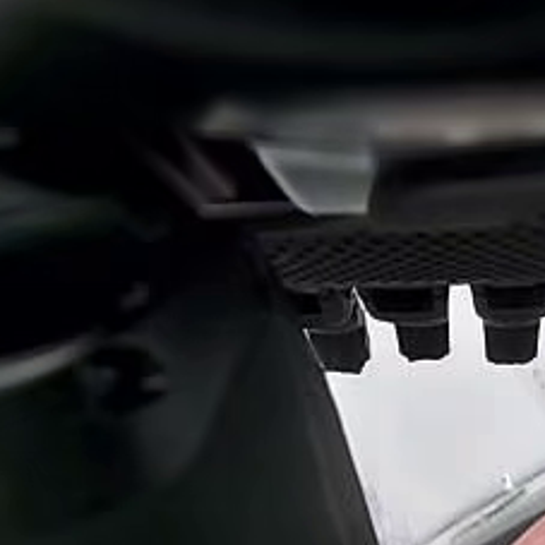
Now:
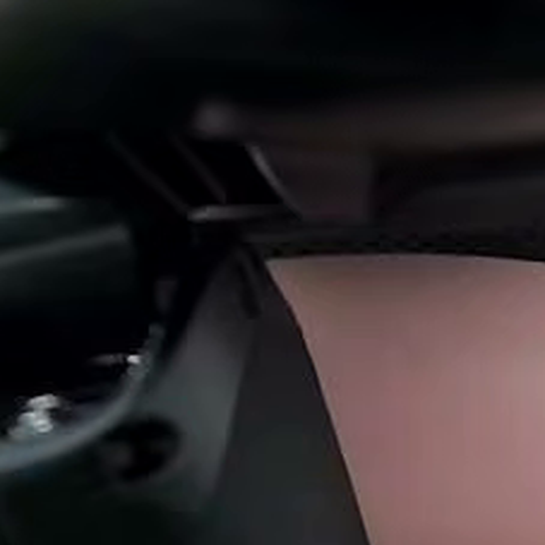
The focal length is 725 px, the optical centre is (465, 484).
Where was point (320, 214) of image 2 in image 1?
on the gripper
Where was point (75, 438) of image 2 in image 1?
on the gripper
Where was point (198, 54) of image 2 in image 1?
on the gripper
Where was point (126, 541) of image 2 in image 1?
on the gripper
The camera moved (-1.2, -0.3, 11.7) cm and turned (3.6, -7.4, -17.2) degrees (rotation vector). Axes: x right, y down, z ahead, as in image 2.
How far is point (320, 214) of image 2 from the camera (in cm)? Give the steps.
Same point in image 1: it moves with the camera, so can't triangulate
Depth ≈ 5.9 cm
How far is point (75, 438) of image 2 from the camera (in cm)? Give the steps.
Same point in image 1: it moves with the camera, so can't triangulate
Depth ≈ 4.4 cm
